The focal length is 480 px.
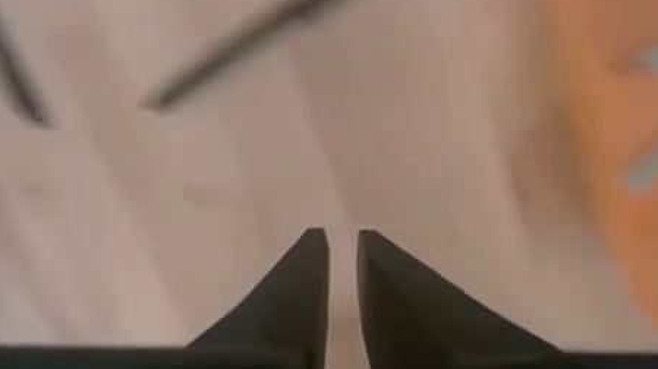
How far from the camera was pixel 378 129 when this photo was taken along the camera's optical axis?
0.868ft

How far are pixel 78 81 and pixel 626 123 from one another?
1.006 feet

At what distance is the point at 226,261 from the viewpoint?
312mm

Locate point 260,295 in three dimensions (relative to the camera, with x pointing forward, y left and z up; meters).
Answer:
(0.072, 0.011, -0.017)

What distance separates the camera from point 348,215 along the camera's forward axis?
0.939ft

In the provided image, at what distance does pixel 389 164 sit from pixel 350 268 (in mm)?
73

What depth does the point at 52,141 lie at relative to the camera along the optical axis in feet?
0.984

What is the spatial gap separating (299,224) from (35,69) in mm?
192

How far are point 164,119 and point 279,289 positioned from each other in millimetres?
233

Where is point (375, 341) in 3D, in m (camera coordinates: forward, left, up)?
(0.093, -0.009, -0.031)

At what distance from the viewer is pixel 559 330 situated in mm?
292

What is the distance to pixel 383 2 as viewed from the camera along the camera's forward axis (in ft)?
0.788

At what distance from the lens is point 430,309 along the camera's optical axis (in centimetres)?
7.0

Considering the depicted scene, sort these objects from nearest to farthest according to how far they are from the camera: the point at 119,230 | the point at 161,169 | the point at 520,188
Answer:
the point at 520,188, the point at 161,169, the point at 119,230

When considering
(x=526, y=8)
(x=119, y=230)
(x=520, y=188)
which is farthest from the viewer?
(x=119, y=230)

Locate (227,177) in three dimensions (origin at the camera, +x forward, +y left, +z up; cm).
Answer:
(28.9, 6.3, 0.4)

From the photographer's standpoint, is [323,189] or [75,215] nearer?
[323,189]

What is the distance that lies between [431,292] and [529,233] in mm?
219

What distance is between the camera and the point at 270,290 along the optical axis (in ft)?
0.243

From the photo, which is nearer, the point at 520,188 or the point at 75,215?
the point at 520,188

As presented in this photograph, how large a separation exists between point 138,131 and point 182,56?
5.7 cm

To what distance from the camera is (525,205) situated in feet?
0.877

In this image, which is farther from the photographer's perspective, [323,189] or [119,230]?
[119,230]
